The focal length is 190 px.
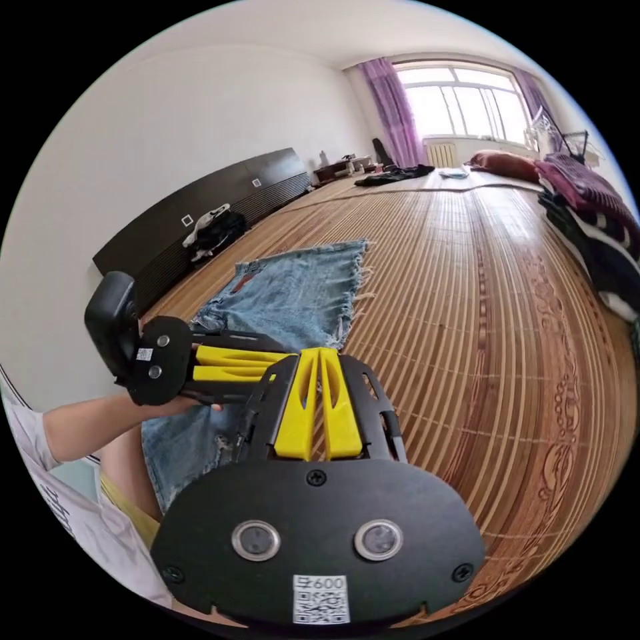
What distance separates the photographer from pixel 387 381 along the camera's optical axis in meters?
0.198

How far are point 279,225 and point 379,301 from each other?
33.53 inches

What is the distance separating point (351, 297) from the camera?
11.86 inches

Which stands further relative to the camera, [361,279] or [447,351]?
[361,279]

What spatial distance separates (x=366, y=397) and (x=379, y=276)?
11.45 inches

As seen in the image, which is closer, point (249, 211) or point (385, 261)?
point (385, 261)

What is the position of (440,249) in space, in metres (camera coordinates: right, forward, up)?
(0.244, 0.314, 0.157)

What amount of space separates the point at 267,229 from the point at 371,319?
3.017 feet

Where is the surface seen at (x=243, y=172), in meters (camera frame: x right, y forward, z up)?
(-0.746, 1.351, 1.494)

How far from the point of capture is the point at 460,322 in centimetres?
20.5

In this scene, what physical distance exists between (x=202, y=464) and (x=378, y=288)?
15.09 inches

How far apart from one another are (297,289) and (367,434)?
1.133 ft

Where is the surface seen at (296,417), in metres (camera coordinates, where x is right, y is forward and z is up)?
(-0.010, 0.070, -0.036)

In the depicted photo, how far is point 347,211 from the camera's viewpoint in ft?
2.162

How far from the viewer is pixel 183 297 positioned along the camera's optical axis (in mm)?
725

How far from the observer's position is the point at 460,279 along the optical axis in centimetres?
24.8

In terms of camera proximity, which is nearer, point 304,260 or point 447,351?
point 447,351

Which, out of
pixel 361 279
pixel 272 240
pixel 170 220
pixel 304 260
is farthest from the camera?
pixel 170 220

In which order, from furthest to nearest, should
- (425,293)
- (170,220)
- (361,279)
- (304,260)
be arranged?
(170,220) > (304,260) > (361,279) > (425,293)

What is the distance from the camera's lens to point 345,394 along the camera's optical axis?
0.080 meters

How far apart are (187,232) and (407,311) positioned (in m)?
1.683

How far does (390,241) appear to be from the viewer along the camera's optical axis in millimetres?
395

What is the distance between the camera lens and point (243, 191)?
1.411 m
